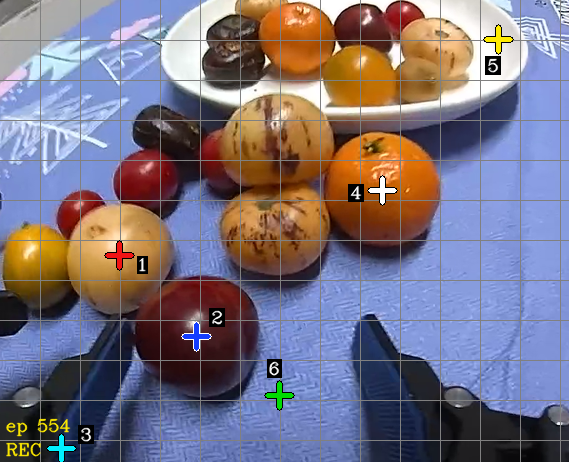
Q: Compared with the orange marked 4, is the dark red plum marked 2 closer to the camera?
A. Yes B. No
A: A
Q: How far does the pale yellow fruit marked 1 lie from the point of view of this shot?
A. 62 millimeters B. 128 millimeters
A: B
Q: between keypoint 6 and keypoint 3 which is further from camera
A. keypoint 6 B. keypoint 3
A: A
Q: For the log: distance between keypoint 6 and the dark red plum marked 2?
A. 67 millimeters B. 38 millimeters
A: B
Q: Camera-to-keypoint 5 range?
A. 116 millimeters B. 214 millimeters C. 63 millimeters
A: B
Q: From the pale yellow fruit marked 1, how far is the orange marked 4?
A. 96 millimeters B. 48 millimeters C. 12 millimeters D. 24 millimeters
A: A
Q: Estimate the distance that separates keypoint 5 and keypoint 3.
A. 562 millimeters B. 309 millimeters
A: B
